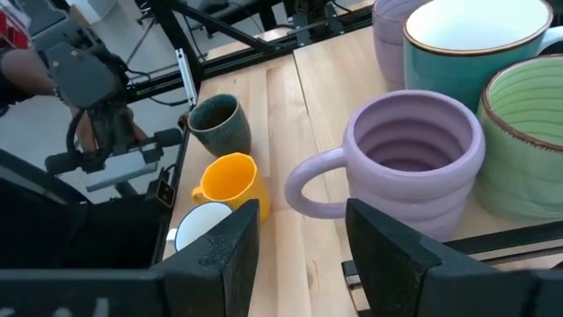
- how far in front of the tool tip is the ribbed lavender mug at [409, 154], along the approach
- I'd say 132mm.
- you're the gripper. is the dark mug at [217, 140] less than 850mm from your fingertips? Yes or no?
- yes
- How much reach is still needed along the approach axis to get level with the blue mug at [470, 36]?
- I'd say 128mm.
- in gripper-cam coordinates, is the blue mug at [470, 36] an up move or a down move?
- Move up in the image.
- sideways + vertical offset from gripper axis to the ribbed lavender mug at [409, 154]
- Shift 100mm right and 24mm down.
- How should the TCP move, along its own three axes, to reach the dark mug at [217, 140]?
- The gripper should go 120mm left, 88mm down and 388mm forward.
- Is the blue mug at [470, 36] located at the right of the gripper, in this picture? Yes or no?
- yes
